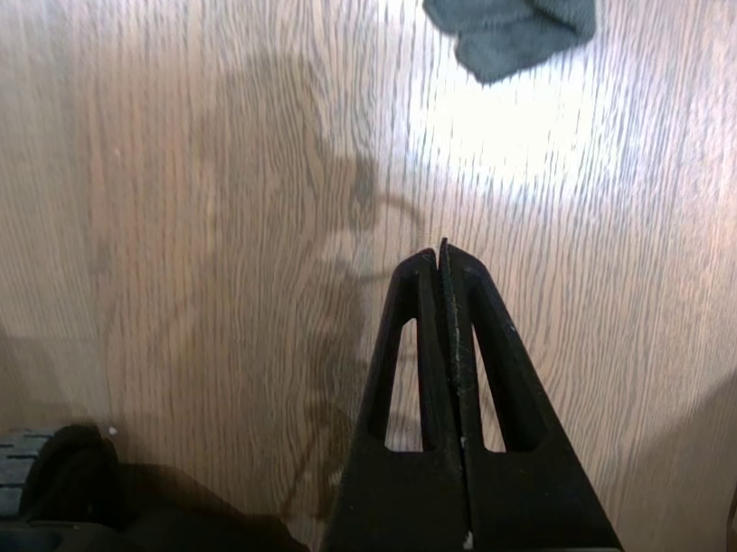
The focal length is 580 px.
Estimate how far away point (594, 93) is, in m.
0.465
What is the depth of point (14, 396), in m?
0.548
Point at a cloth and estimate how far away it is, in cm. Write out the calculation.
Pixel: (512, 9)
Endpoints: (432, 24), (597, 24)
Size in the image = 597 - 432 = 165 px
Actual size ~ 12.2 cm
Distance = focal length * actual size / size in the image = 580 * 12.2 / 165 = 42.9 cm
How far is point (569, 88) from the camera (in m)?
0.465
